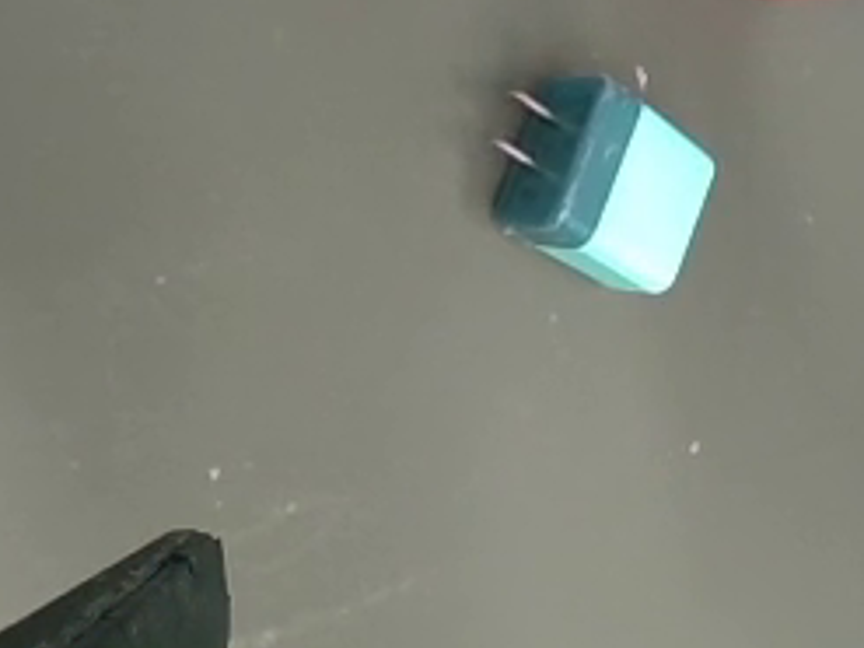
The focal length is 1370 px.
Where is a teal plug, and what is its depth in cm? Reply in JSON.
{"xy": [610, 183], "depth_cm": 33.3}
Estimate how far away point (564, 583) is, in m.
0.376
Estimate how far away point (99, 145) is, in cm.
28.3
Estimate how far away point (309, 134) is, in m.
0.312
